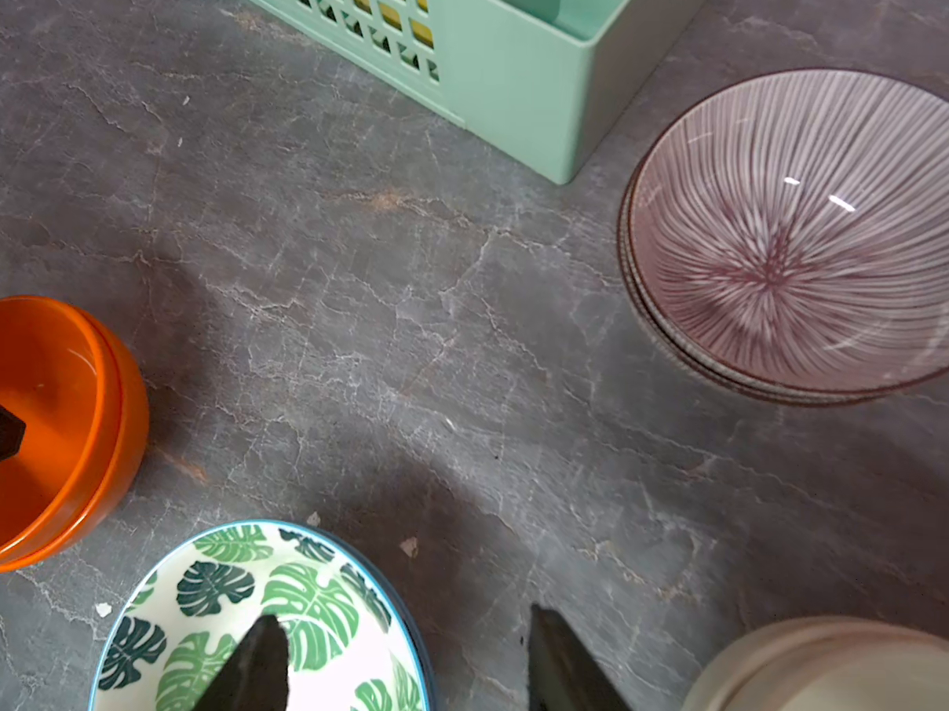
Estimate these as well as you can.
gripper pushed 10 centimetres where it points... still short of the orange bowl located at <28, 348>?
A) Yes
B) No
A) Yes
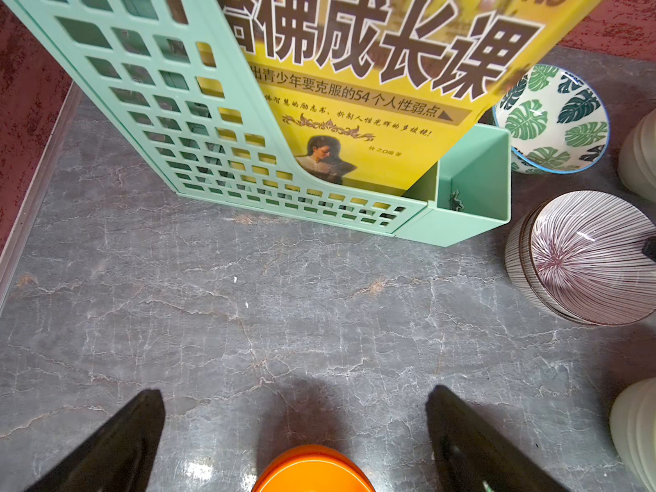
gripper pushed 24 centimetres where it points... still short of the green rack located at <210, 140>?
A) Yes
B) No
B) No
